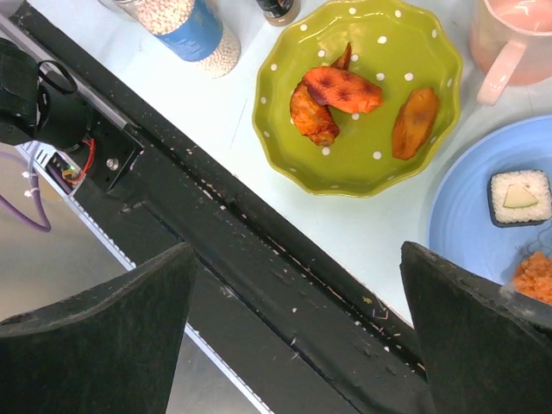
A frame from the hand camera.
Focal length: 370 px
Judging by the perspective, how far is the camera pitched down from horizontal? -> ~66 deg
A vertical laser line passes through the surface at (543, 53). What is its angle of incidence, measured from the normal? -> ~87 deg
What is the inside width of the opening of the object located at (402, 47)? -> ~18 cm
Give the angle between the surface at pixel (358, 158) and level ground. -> ~2 deg
